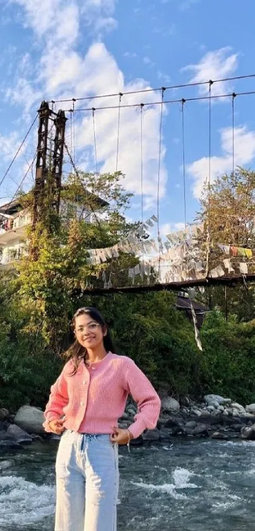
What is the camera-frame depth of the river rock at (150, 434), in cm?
1045.3
